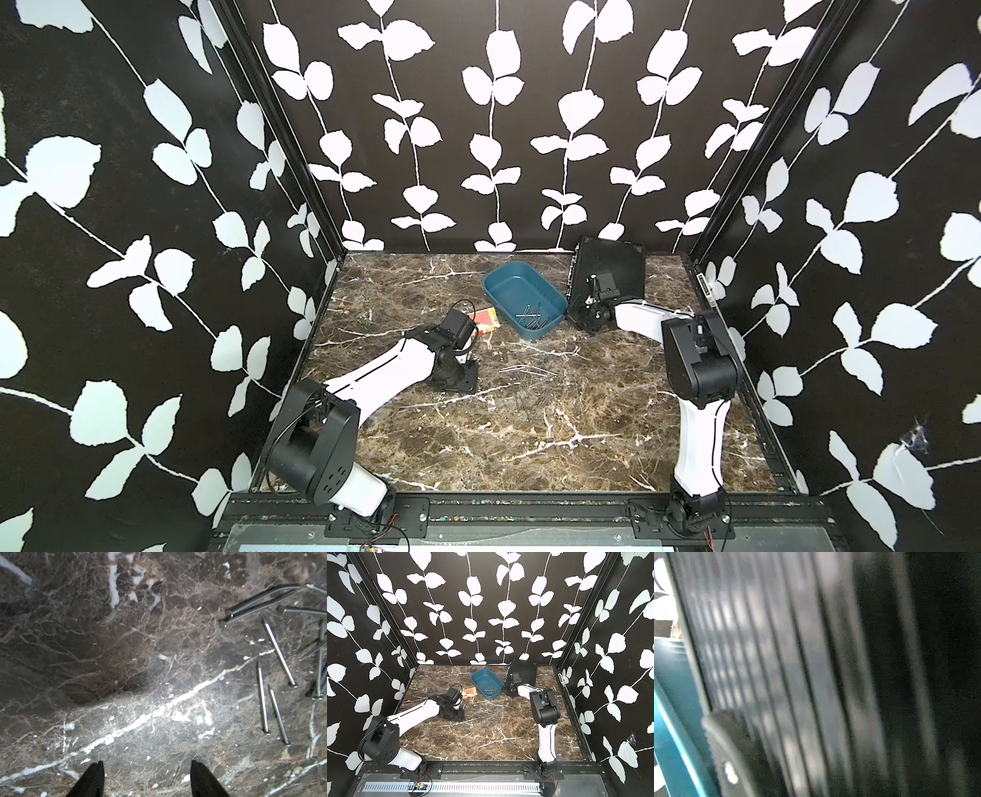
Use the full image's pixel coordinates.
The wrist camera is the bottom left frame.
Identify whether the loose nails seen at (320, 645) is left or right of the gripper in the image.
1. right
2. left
1
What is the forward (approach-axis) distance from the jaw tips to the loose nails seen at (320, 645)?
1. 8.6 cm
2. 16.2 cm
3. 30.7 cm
1
